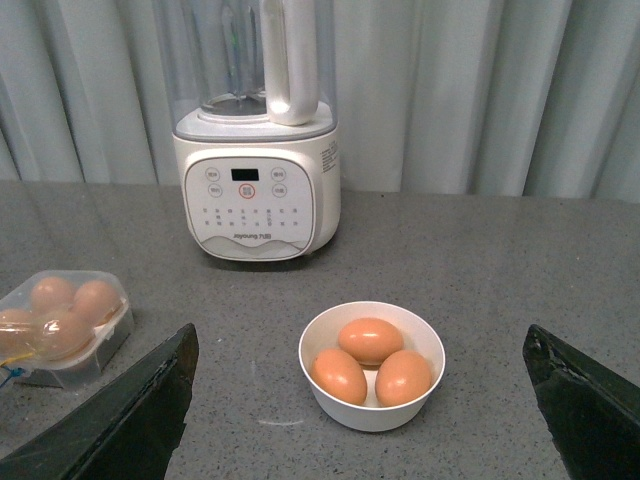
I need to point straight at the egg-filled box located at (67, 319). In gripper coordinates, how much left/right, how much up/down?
9.0 in to the left, then 6.2 in down
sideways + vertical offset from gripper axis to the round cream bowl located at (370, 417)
1.1 in to the right, then 7.3 in down
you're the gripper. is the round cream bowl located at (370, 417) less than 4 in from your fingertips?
nope
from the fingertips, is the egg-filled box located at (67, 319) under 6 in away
nope
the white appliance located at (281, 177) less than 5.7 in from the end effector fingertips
nope
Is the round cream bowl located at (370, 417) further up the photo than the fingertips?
nope
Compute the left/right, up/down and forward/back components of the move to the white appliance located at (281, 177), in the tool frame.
2.0 in to the left, then 3.3 in down, then 13.2 in forward
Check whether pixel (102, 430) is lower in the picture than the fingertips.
yep
